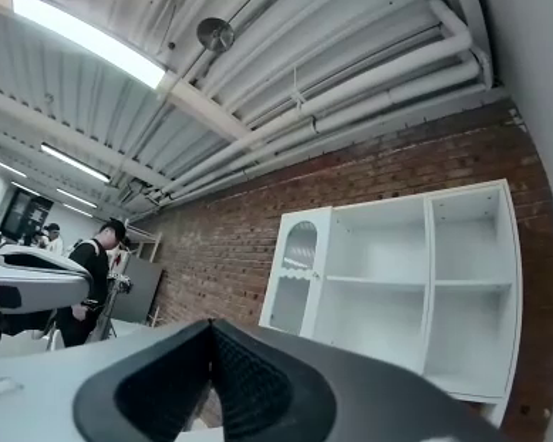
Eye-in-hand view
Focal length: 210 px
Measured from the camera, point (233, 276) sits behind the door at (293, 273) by 71 cm.
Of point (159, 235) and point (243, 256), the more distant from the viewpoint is point (159, 235).
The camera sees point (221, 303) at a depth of 169 cm.
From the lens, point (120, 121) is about 197 cm away.
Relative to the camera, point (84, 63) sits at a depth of 119 cm.
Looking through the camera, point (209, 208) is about 248 cm away.
